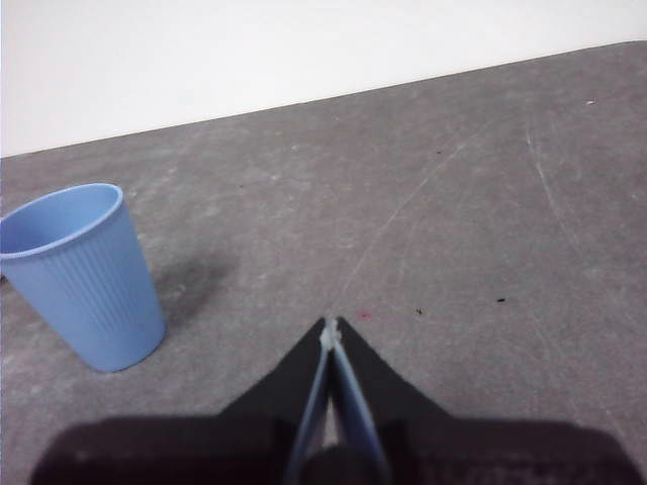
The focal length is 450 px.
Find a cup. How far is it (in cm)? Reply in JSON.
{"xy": [71, 252], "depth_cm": 25.0}
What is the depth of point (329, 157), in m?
0.53
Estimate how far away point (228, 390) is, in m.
0.28
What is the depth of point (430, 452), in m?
0.05
